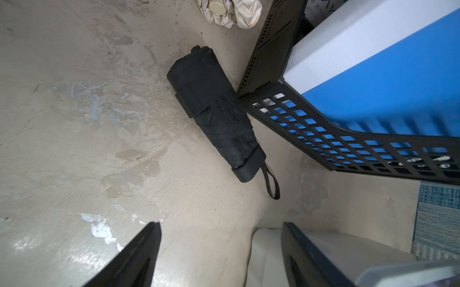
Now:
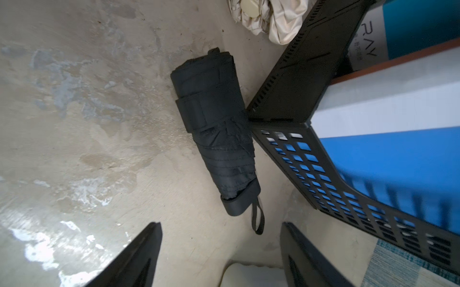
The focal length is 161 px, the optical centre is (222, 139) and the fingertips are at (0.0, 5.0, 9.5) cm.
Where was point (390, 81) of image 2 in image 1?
[334, 23]
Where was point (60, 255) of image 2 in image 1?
[115, 231]
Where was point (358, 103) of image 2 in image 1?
[317, 50]
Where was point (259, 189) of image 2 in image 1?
[264, 155]
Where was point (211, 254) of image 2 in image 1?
[236, 223]
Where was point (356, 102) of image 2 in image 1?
[315, 50]
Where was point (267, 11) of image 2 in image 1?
[231, 5]
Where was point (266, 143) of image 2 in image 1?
[262, 115]
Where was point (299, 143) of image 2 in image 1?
[285, 102]
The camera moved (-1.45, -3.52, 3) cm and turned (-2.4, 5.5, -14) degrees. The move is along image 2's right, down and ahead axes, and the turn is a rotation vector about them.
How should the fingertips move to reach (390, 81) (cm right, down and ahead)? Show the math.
In image 1: (334, 23)
Lens distortion: small
Corrected for the turn = (334, 23) rotated by (2.4, -5.5, 14) degrees = (339, 49)
Shift in x = 339 − 390 = -51 px
Pixels from centre = 339 − 222 = 117 px
Depth = (focal length × move right − pixels from centre × move ahead) / shift = (161 × (-1.45) − 117 × 3) / (-51) = (-233.45 − 351) / (-51) = -584.45 / (-51) = 11.5 cm
Right of the camera ≈ 12.1 cm
Down from the camera ≈ -3.9 cm
From the fingertips = (right, down, depth) − fingertips = (12.1, -3.9, 11.5) − (0.0, 5.0, 9.5) = (12.1, -8.9, 2.0) cm
If I closed now, would that point be between the fingertips? no
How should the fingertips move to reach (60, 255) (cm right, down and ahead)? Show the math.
In image 1: (115, 231)
Lens distortion: small
Corrected for the turn = (115, 231) rotated by (2.4, -5.5, 14) degrees = (74, 197)
Shift in y = 197 − 255 = -58 px
Pixels from centre = 197 − 139 = 58 px
Depth = (focal length × move down − pixels from centre × move ahead) / shift = (161 × (-3.52) − 58 × 3) / (-58) = (-566.72 − 174) / (-58) = -740.72 / (-58) = 12.8 cm
Right of the camera ≈ -12.9 cm
Down from the camera ≈ 8.7 cm
From the fingertips = (right, down, depth) − fingertips = (-12.9, 8.7, 12.8) − (0.0, 5.0, 9.5) = (-12.9, 3.7, 3.3) cm
If I closed now, would that point be between the fingertips? no
